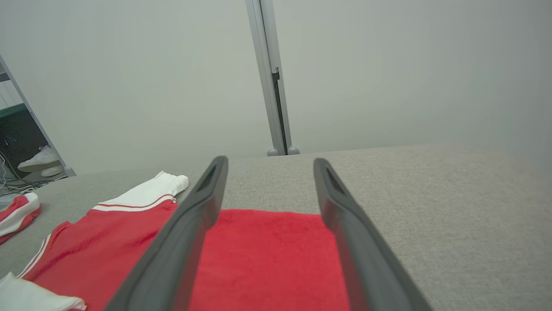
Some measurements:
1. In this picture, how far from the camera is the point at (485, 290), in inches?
6.8 in
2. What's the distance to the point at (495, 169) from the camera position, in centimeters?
31.0 cm
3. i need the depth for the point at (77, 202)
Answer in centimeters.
40.5 cm
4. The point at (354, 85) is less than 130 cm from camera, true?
Yes
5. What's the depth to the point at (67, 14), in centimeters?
63.8 cm
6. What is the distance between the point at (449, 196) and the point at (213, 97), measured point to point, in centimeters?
64.1 cm
